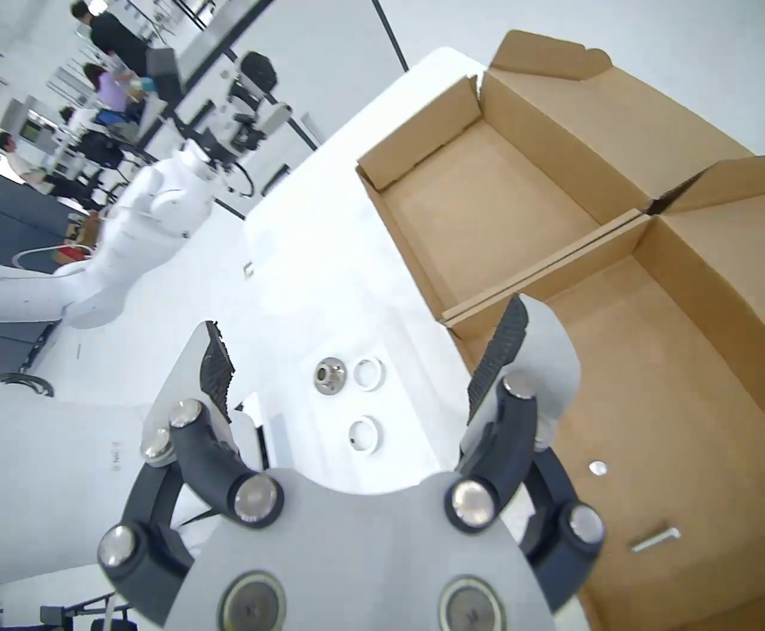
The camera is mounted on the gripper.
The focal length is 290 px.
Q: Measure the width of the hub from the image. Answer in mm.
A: approx. 48 millimeters
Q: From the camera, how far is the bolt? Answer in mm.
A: approx. 204 millimeters
